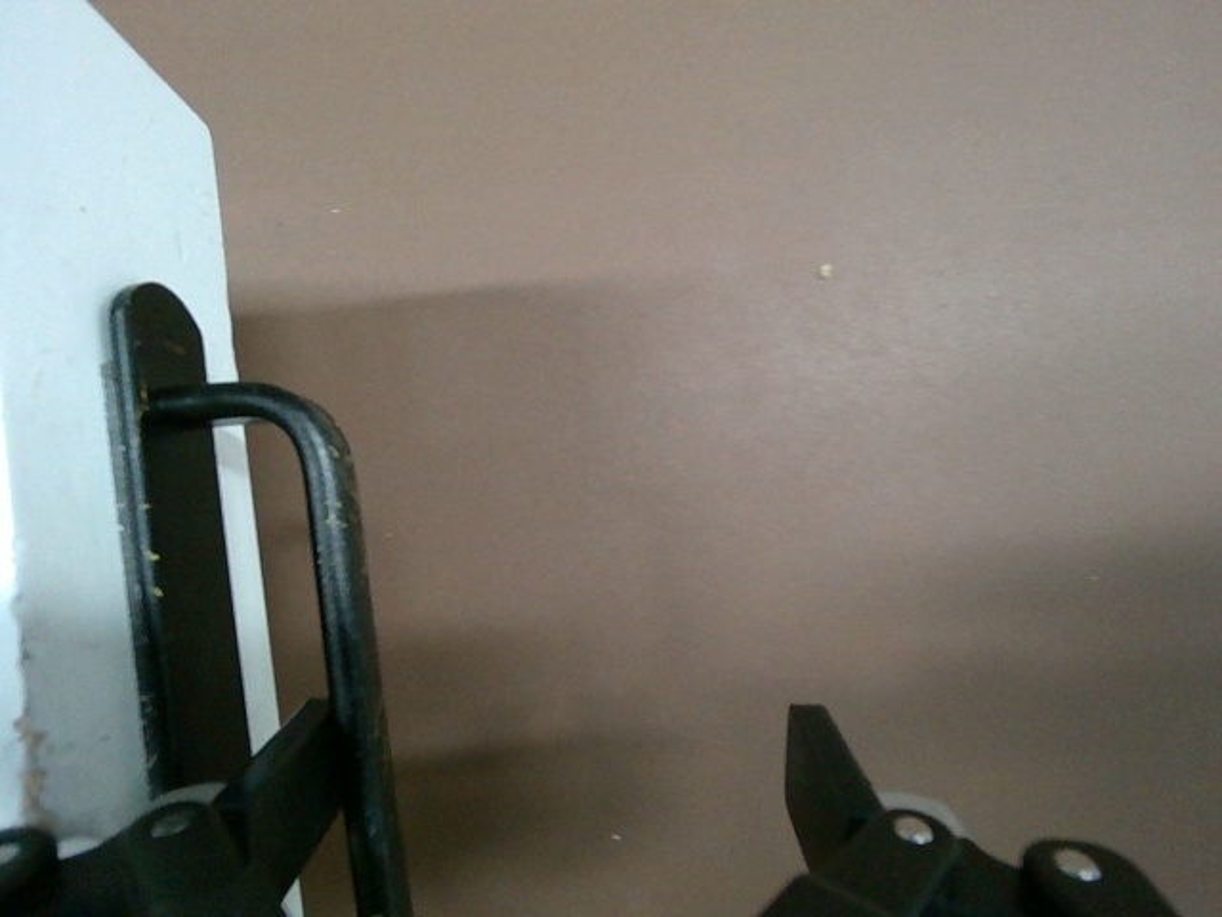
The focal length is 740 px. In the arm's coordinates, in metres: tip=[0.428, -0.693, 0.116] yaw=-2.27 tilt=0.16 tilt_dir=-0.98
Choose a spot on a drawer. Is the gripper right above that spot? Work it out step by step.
Drawer: at (77, 383)
Spot straight below the gripper: (577, 648)
Offset right in the image ≈ -0.093 m
Offset up in the image ≈ 0.079 m
Image right, in the arm's axes = (cos(yaw), sin(yaw)) = (cos(-2.27), sin(-2.27)) = (-0.644, -0.765)
Image up, in the arm's axes = (-sin(yaw), cos(yaw)) = (0.765, -0.644)
Move = offset right * image right + offset up * image up = -0.093 * (-0.644, -0.765) + 0.079 * (0.765, -0.644) = (0.120, 0.020) m
New position = tip + move = (0.428, -0.693) + (0.120, 0.020) = (0.548, -0.673) m
Distance to move = sqrt(0.120^2 + 0.020^2) = 0.122 m
Lined up (within 0.02 m)? 0.122 >= 0.02, so no
